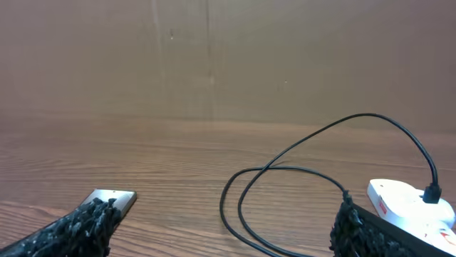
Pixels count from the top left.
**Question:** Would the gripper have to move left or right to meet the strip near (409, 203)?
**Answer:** Right

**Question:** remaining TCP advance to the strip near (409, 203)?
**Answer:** ~14.2 centimeters

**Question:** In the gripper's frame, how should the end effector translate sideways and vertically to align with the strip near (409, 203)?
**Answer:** Right 21.9 centimeters, down 12.6 centimeters

